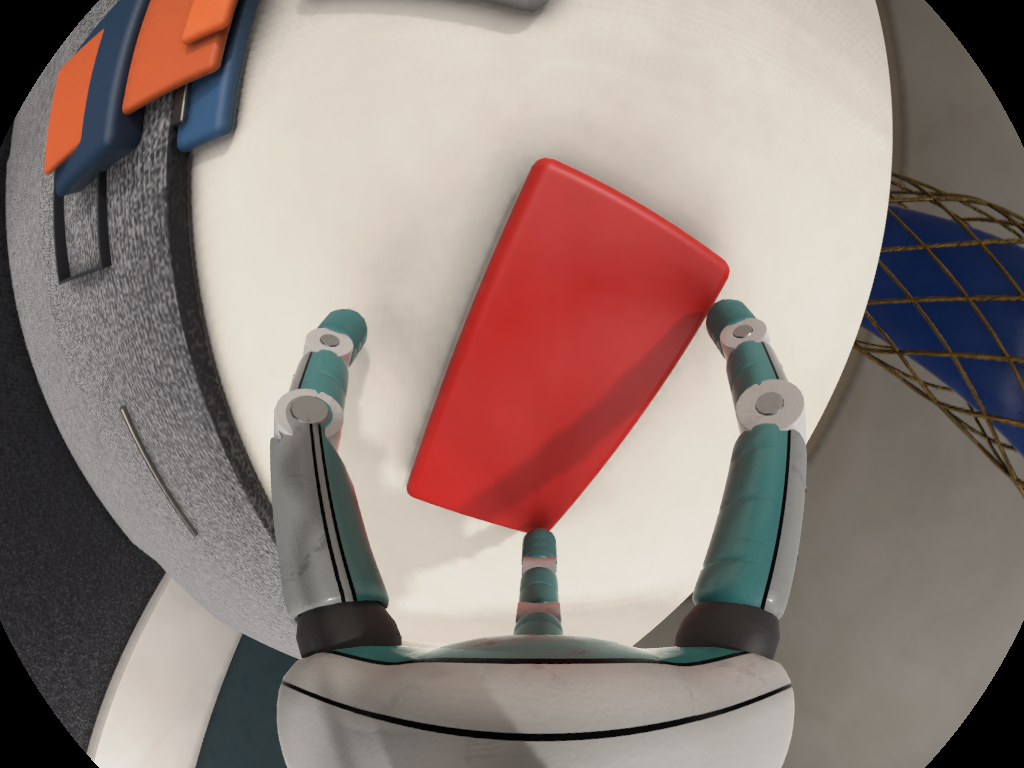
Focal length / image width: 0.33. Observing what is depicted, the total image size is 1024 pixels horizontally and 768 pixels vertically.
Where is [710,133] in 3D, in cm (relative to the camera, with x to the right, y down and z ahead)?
(8.5, -10.7, 10.0)

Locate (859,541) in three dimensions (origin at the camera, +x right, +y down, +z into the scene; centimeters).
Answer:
(139.8, 63.4, 73.9)

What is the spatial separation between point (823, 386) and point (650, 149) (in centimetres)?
18.2

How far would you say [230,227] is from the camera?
122mm

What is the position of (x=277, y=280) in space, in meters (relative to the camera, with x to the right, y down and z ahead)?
(-0.118, -0.052, 0.138)

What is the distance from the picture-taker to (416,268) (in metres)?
0.136

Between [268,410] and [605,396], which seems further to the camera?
[268,410]

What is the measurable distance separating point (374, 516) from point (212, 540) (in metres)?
0.262

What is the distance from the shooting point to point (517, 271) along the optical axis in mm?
117

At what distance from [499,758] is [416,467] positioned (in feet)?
0.527

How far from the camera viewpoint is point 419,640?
366mm

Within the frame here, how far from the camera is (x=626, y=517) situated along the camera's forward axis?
8.28 inches

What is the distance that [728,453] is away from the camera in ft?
0.596

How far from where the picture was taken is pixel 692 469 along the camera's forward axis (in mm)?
188

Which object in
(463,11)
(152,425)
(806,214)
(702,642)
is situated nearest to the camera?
(702,642)

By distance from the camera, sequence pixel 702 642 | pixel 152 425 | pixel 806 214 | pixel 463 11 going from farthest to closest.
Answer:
pixel 152 425, pixel 806 214, pixel 463 11, pixel 702 642

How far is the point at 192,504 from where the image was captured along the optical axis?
22.0 cm

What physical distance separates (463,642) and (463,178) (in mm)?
142

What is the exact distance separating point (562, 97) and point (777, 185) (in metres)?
0.107

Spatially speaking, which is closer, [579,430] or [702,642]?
[702,642]

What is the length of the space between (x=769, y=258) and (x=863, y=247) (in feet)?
0.277

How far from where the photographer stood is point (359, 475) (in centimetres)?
19.9

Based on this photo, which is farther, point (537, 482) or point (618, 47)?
point (537, 482)
